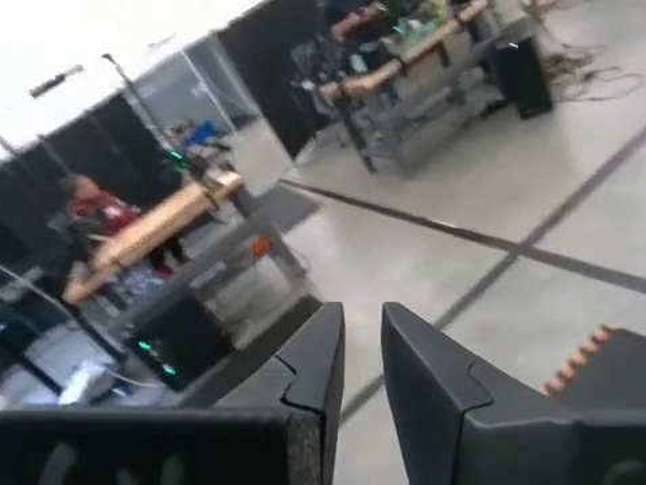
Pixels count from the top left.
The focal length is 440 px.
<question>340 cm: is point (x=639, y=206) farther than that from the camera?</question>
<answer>no</answer>
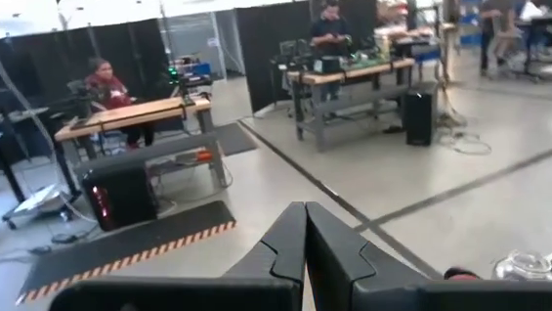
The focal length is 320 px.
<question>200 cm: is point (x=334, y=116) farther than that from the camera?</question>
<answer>yes</answer>
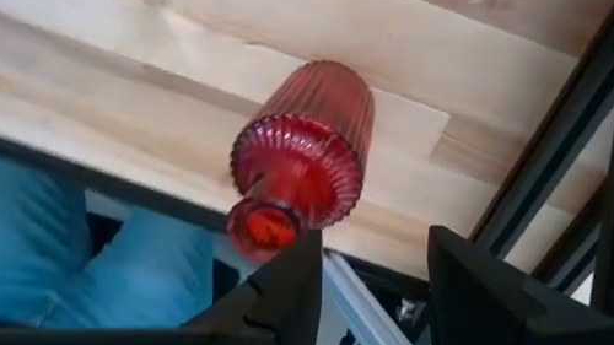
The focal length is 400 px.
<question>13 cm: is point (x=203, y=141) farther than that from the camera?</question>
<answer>yes</answer>
